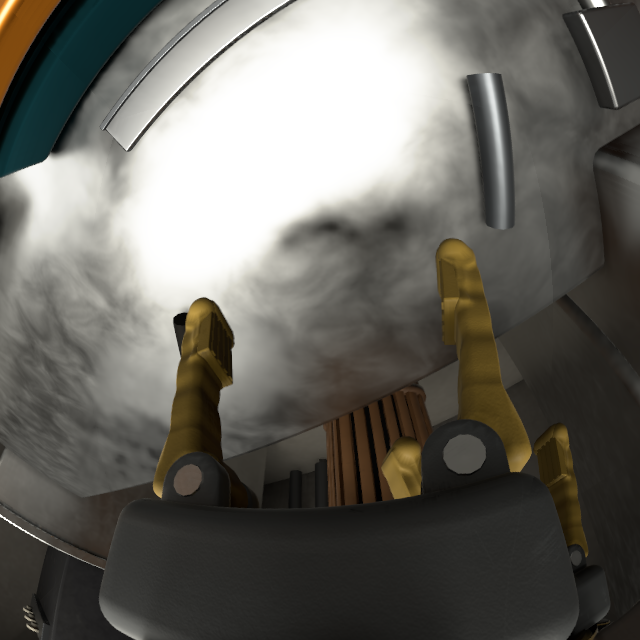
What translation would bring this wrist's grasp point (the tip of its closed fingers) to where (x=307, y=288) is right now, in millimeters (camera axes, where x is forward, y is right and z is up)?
(78, -12, 10)

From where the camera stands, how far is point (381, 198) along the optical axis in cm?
17.4

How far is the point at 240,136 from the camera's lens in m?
0.148

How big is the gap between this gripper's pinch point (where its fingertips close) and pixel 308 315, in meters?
0.094

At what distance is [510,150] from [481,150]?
1.9 centimetres

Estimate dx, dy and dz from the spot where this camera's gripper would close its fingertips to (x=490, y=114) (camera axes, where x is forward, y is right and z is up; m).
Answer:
(-0.014, 0.094, 0.104)

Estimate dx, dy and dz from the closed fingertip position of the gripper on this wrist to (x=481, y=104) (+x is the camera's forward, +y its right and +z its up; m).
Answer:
(-0.015, 0.089, 0.110)

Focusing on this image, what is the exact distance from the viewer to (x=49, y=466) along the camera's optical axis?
542mm

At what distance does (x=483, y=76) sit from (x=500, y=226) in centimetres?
9.6

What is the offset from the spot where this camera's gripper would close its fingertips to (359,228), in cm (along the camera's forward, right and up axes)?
(5.1, 2.3, 4.7)

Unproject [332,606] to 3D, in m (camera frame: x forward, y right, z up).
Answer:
(0.027, 0.002, -0.039)

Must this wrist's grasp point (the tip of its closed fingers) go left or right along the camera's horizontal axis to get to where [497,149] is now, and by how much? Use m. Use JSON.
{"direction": "right", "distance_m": 0.101}

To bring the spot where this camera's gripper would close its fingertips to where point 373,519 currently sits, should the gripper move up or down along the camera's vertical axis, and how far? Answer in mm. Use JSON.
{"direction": "down", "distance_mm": 43}

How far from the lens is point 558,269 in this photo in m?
0.201

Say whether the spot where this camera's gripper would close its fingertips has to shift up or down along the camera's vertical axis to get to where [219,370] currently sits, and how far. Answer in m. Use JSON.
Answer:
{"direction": "down", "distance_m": 0.033}

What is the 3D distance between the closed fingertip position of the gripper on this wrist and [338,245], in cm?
7.0

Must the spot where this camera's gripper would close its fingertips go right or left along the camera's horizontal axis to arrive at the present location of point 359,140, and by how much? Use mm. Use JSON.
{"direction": "right", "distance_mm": 20}

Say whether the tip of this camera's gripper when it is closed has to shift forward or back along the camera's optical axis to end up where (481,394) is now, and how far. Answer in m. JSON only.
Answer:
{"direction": "back", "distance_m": 0.073}

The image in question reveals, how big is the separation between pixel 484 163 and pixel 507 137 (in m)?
0.024

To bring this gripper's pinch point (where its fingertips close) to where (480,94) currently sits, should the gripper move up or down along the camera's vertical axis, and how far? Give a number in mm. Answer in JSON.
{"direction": "up", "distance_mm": 114}
